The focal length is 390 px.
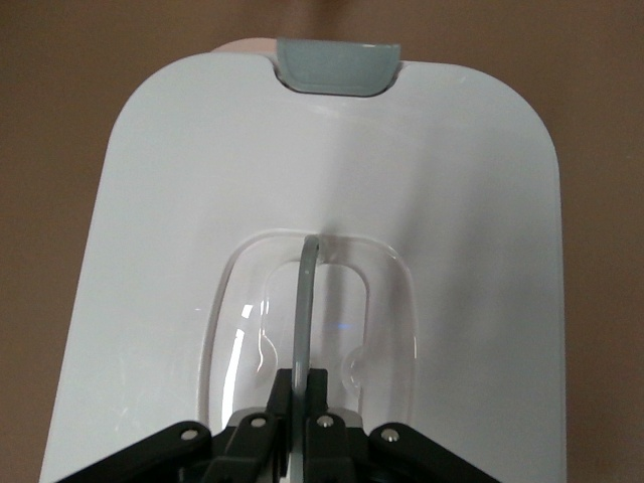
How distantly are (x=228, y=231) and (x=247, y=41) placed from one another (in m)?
0.107

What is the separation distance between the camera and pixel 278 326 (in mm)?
192

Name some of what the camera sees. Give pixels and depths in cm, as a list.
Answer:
- lid (191, 201): 19.8 cm

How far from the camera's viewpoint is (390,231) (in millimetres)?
193

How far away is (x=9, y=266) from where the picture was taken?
36.9 centimetres

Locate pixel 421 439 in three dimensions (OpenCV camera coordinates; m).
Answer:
(0.027, 0.054, 0.108)

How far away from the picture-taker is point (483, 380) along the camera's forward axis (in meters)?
0.174

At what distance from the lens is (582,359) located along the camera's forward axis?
0.368 metres

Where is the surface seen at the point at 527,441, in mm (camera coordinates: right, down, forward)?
(87, 84, 166)

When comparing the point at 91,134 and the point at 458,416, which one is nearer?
the point at 458,416

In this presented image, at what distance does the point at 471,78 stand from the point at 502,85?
0.016 meters

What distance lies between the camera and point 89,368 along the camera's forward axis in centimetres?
17.3

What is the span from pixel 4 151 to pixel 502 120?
44.7 centimetres

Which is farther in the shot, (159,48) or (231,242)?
(159,48)

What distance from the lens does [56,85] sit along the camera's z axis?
0.388m

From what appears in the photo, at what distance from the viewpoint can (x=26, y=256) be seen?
0.370m

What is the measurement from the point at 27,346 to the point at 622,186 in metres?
0.595
